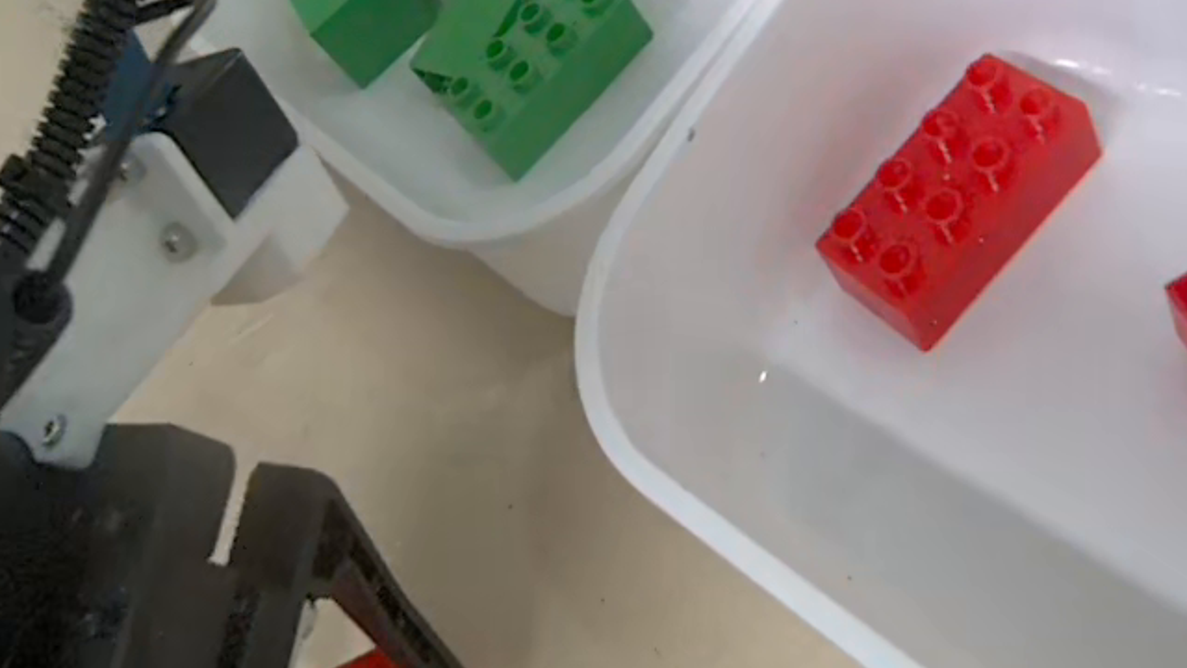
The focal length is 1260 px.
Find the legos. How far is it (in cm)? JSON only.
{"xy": [950, 203], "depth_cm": 29.9}
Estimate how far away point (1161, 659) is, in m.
0.25
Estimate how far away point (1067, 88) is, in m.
0.32
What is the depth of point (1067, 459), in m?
0.28
